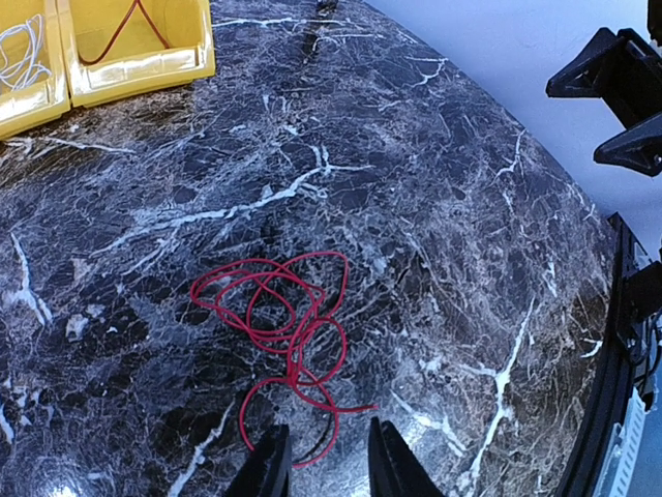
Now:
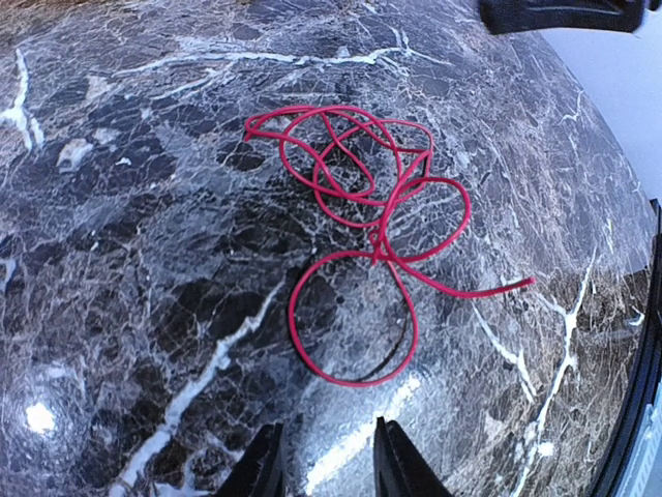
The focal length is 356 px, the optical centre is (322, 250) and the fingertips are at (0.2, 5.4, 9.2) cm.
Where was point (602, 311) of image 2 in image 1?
[543, 357]
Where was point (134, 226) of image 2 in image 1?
[128, 376]
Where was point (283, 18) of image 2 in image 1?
[214, 169]
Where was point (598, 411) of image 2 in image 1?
[546, 447]
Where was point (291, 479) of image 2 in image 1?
out of view
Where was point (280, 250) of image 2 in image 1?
[229, 379]
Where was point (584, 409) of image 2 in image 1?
[528, 449]
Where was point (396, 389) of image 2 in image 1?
[328, 464]
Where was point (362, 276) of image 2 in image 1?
[292, 388]
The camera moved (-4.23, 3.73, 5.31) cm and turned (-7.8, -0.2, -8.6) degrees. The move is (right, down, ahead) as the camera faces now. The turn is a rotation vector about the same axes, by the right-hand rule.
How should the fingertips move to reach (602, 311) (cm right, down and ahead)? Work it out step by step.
Match in image 1: (543, 357)
Lens distortion: too large to triangulate
Depth by eye: about 22.0 cm
Right of the camera: about 22.5 cm
Down from the camera: about 4.9 cm
Offset = (right, down, depth) - fingertips = (22.5, 4.9, 22.0) - (0.2, 5.4, 9.2) = (22.3, -0.5, 12.8) cm
If I closed now, would that point be between the fingertips? no
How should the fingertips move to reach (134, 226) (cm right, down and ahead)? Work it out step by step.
Match in image 1: (128, 376)
Lens distortion: too large to triangulate
Depth by eye: about 11.6 cm
Right of the camera: about -6.8 cm
Down from the camera: about -0.9 cm
Offset = (right, down, depth) - fingertips = (-6.8, -0.9, 11.6) - (0.2, 5.4, 9.2) = (-7.0, -6.3, 2.4) cm
If I closed now, would that point be between the fingertips? no
